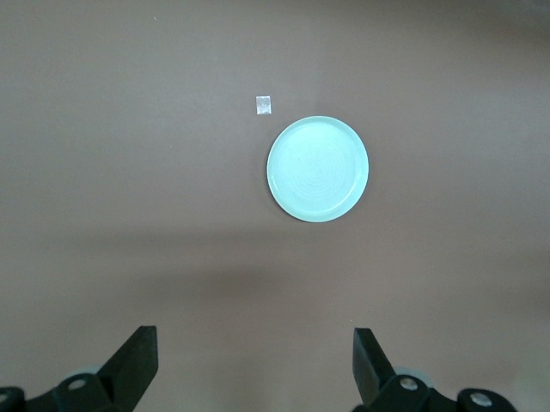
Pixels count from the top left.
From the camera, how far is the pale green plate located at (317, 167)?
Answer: Looks like 594 millimeters.
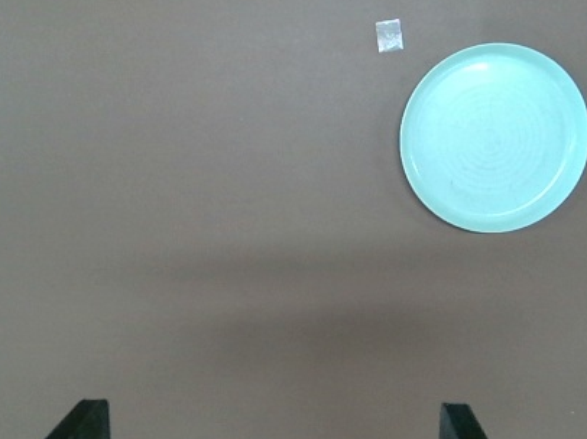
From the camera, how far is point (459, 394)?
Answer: Looks like 592 millimeters.
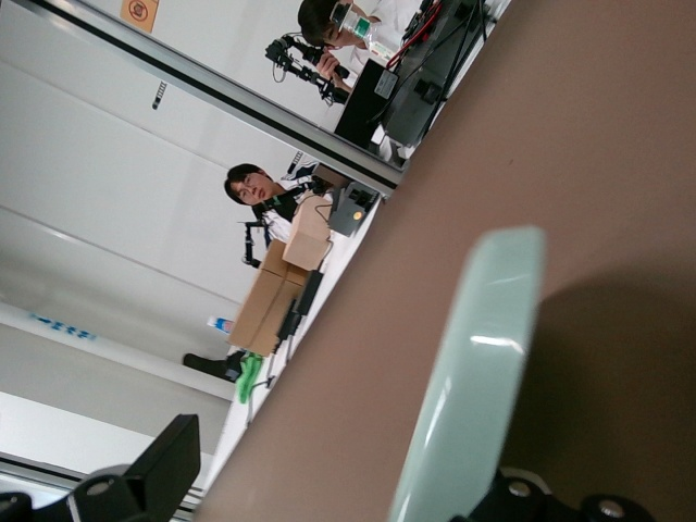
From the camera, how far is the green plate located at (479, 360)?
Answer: Looks like 138 millimeters.
